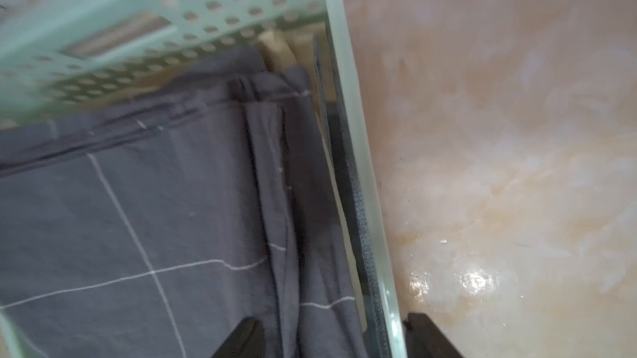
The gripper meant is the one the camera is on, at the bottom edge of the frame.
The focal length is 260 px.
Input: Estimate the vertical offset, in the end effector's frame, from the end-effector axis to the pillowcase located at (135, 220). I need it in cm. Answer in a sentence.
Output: For the arm to point straight at the pillowcase located at (135, 220), its up/down shift in the gripper's own frame is 1.4 centimeters up.
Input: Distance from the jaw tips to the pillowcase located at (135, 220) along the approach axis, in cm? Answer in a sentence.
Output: The gripper's remaining advance to be level with the pillowcase located at (135, 220) is 4.9 centimeters.
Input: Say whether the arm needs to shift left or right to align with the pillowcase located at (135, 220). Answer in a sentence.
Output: With respect to the fingers, the pillowcase located at (135, 220) is located on the left.
